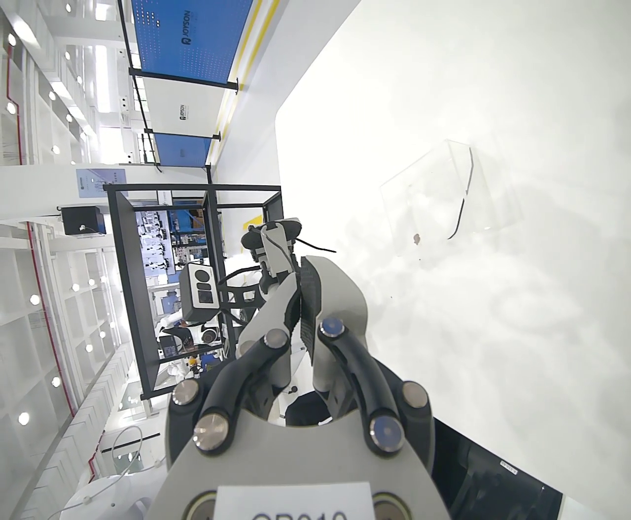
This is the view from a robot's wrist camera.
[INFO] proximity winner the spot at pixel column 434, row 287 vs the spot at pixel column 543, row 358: the spot at pixel column 543, row 358
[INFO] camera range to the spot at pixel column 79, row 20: 2.8 metres
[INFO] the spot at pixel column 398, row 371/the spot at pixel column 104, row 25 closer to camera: the spot at pixel column 398, row 371
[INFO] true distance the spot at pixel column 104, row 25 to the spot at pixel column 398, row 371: 5.4 metres
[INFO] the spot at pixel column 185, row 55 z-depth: 2.1 metres
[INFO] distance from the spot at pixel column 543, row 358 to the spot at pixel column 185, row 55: 3.1 metres
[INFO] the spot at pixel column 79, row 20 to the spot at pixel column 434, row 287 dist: 5.5 metres
